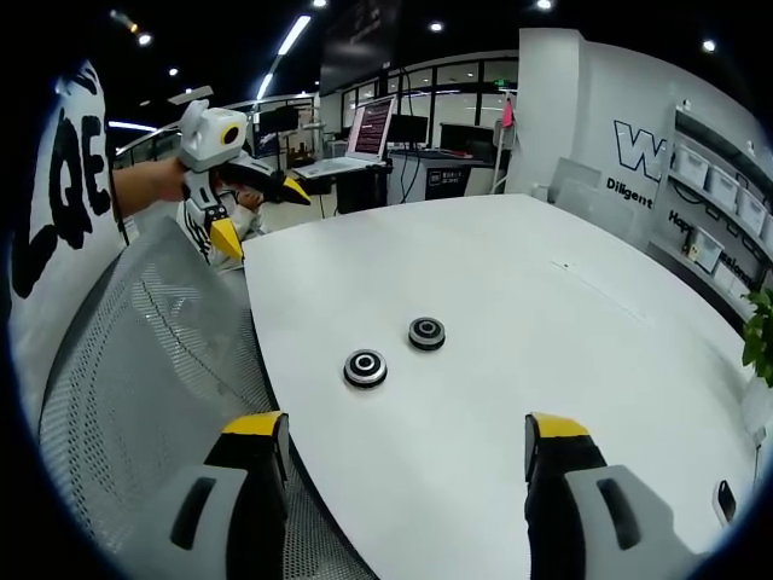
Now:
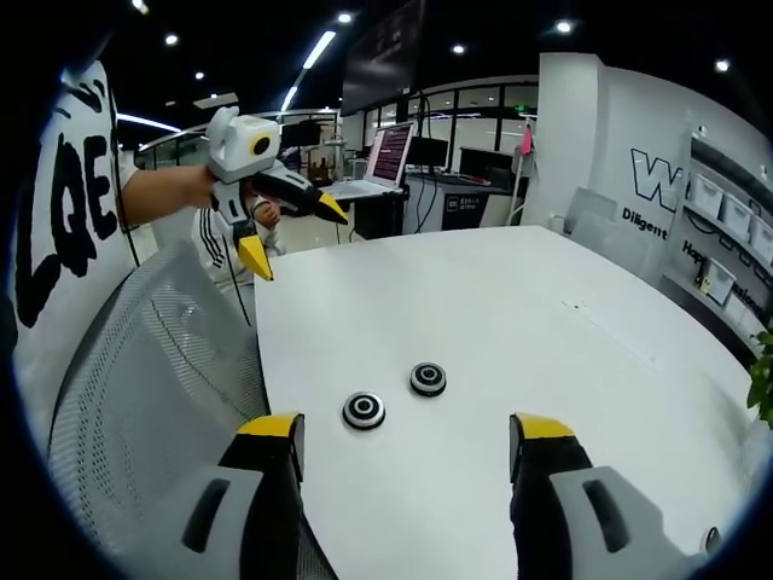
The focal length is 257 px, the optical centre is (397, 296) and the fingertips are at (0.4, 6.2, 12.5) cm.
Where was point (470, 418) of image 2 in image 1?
[471, 370]
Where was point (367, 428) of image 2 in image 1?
[369, 385]
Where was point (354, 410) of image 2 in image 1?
[355, 367]
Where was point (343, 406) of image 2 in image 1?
[344, 365]
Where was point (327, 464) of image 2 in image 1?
[332, 426]
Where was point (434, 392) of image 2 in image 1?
[433, 345]
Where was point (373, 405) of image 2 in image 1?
[375, 361]
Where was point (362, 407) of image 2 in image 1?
[364, 364]
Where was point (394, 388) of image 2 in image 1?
[393, 343]
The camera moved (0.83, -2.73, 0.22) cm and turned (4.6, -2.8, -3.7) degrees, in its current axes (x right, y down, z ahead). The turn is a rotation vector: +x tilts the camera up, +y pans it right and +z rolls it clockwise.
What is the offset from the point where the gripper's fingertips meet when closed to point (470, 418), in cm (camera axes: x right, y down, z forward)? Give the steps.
Same point in image 1: (471, 370)
Lens distortion: too large to triangulate
Estimated depth: about 25.3 cm
Right of the camera: about 8.0 cm
Down from the camera: about 13.4 cm
Offset = (right, down, depth) - fingertips = (8.0, 13.4, 25.3) - (0.4, 6.2, 12.5) = (7.6, 7.2, 12.8) cm
Between the fingers? no
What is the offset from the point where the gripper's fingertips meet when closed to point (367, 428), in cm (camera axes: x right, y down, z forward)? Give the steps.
Same point in image 1: (369, 385)
Lens distortion: too large to triangulate
Estimated depth: about 23.2 cm
Right of the camera: about -3.0 cm
Down from the camera: about 13.1 cm
Offset = (right, down, depth) - fingertips = (-3.0, 13.1, 23.2) - (0.4, 6.2, 12.5) = (-3.4, 6.9, 10.7) cm
Between the fingers? no
